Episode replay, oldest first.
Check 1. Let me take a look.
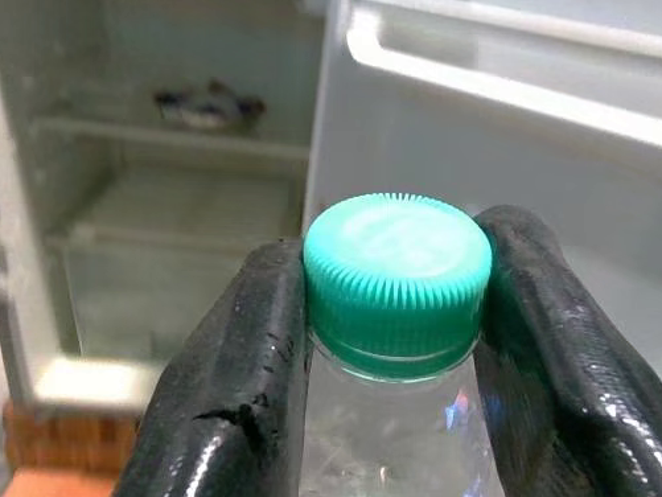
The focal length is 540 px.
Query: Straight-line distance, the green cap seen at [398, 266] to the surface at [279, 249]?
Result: 2.1 cm.
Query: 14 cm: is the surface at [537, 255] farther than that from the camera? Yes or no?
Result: No.
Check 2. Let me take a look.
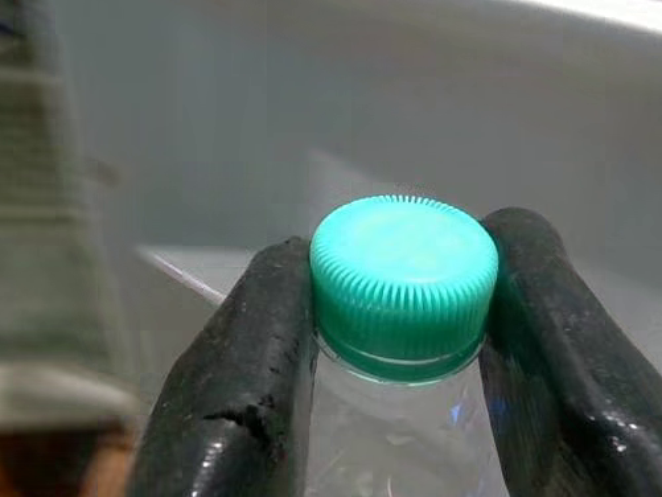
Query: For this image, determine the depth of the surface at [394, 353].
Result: 7.8 cm.
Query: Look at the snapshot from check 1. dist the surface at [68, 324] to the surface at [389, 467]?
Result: 87.5 cm.
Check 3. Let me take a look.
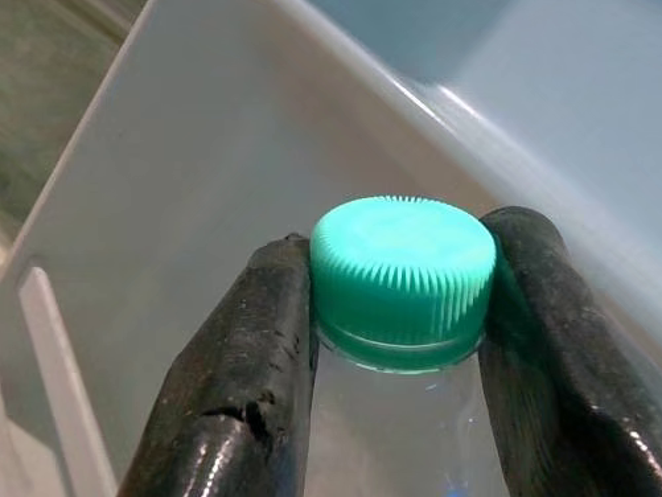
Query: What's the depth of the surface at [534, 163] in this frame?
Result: 19.9 cm.
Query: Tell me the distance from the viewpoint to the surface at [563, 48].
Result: 20.3 cm.
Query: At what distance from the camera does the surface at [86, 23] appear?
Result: 48.5 cm.
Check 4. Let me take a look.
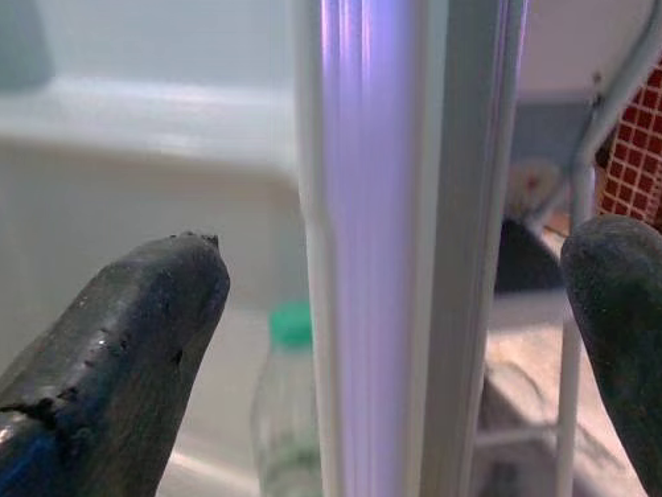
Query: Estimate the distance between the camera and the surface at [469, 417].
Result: 31.3 cm.
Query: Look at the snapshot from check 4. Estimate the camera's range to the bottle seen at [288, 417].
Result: 33.0 cm.
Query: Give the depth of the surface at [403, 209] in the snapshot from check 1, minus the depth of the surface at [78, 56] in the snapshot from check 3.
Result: -40.7 cm.
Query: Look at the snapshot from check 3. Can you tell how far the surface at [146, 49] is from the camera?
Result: 26.5 cm.
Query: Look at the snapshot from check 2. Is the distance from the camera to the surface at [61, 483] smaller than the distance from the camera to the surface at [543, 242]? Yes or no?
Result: No.
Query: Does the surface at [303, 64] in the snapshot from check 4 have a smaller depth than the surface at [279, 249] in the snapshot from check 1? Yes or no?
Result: No.
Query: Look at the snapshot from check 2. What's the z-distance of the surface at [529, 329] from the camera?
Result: 6.8 cm.
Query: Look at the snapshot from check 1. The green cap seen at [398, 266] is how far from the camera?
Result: 7.9 cm.
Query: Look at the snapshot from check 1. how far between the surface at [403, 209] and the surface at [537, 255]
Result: 2.5 cm.
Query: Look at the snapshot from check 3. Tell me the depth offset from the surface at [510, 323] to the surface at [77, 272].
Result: 25.7 cm.
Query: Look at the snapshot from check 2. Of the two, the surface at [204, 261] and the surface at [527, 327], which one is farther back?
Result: The surface at [204, 261].
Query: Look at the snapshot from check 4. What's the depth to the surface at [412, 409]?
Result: 30.7 cm.
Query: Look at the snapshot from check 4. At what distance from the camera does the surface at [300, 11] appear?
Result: 15.3 cm.
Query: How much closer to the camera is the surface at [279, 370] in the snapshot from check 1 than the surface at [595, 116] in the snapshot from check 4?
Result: 49.5 cm.
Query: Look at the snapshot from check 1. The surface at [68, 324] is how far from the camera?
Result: 86.6 cm.
